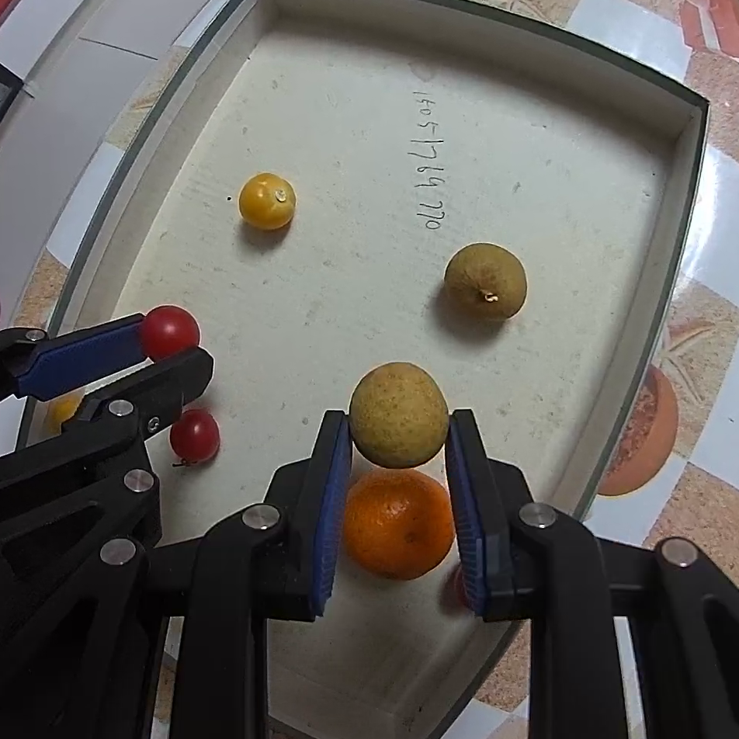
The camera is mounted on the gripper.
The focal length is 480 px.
With the tan round fruit located at (397, 412) as the destination, does the shallow tray located at (427, 125) travel closer to the camera or farther from the camera?
A. closer B. farther
=> A. closer
Quick one: in the image, is the orange located at (397, 521) down or up from the shallow tray located at (427, 125)?
A. down B. up
=> A. down
Quick check: is the tan round fruit located at (397, 412) too wide for fingers that open to 37 millimetres?
A. No B. Yes
=> A. No
With respect to the image's vertical axis, is the shallow tray located at (427, 125) displaced down or up from the tan round fruit located at (397, 412)?
A. down B. up
=> B. up
